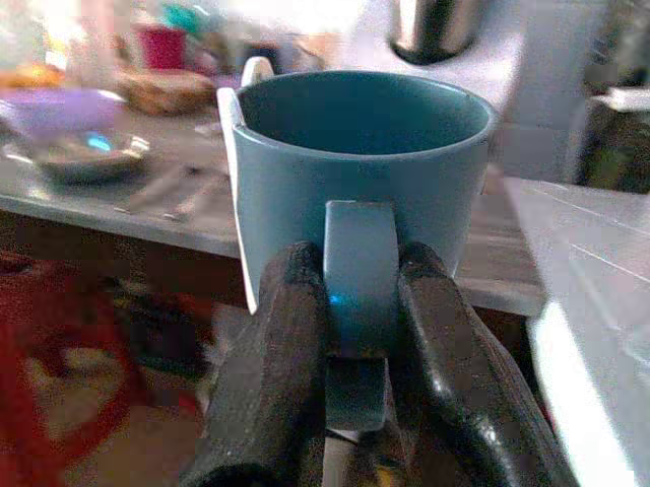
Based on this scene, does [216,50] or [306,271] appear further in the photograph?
[216,50]

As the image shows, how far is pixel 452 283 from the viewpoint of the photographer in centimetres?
7.5

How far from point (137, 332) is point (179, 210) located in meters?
0.652

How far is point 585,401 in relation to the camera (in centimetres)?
23.9

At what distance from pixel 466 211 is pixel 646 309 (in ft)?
0.965

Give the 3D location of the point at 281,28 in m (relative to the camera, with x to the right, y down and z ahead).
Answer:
(-0.093, -0.456, 0.894)

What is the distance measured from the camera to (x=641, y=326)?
290 mm

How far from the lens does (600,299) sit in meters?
0.318

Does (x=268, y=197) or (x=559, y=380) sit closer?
(x=268, y=197)

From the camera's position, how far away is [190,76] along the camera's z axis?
0.800 meters

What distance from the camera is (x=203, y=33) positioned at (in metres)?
0.909

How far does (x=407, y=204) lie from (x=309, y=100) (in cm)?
7.7

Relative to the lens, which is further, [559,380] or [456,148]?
[559,380]

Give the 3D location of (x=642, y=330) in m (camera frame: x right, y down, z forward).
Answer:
(0.222, 0.065, 0.286)

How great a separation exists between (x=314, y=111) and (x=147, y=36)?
0.807 metres

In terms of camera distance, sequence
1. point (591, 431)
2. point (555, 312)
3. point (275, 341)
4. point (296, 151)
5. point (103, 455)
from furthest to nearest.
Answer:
point (103, 455) > point (555, 312) > point (591, 431) > point (296, 151) > point (275, 341)

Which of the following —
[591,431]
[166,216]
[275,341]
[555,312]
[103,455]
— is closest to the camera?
[275,341]

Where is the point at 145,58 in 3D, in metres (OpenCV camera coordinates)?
(-0.355, -0.357, 0.814)

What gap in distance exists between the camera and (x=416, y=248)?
9.1cm

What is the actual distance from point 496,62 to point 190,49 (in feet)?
2.025

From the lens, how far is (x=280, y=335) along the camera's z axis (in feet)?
0.206

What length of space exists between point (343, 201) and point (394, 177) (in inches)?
0.46

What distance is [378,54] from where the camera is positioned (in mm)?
716
